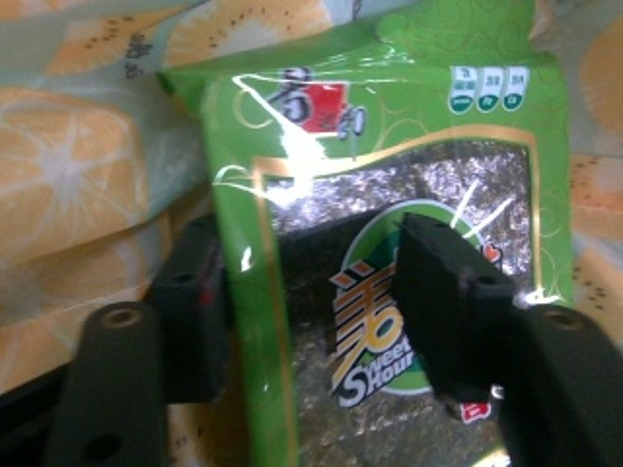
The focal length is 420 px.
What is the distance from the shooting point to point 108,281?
0.09 m

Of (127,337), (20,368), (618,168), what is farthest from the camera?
(618,168)

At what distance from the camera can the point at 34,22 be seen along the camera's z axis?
7.3cm

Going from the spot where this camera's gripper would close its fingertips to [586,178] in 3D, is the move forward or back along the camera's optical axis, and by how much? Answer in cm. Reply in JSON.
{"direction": "forward", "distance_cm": 2.4}

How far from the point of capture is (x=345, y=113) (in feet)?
0.33

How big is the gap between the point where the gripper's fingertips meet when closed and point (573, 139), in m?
0.09

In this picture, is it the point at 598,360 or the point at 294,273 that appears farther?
the point at 294,273

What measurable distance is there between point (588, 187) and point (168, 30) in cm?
13.0

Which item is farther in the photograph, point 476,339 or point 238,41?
point 238,41

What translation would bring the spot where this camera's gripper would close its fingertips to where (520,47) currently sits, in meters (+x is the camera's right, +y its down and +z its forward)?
(0.062, -0.063, 0.018)

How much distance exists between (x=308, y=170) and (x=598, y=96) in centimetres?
9.9

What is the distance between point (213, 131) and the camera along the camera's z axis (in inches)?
3.48

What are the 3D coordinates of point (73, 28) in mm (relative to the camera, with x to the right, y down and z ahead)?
(-46, -40, 78)

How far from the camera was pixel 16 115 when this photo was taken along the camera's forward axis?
7.9 cm

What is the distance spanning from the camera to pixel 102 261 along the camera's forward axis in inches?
3.59

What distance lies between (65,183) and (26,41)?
27 mm

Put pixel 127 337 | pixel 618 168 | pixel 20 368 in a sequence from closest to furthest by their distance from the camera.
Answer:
pixel 127 337, pixel 20 368, pixel 618 168

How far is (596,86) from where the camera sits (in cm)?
13.6

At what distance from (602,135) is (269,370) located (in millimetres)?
123

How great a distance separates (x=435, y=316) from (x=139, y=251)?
0.216 feet

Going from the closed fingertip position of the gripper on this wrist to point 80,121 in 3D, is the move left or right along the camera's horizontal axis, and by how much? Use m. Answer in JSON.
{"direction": "left", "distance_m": 0.048}

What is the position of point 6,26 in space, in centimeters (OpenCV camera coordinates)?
(-5.5, -3.8, 7.2)

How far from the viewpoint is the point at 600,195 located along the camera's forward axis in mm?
136

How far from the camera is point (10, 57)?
7.5 centimetres

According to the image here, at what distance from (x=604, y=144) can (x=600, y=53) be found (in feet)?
0.09

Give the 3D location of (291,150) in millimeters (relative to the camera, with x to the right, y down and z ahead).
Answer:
(-5, -19, 96)
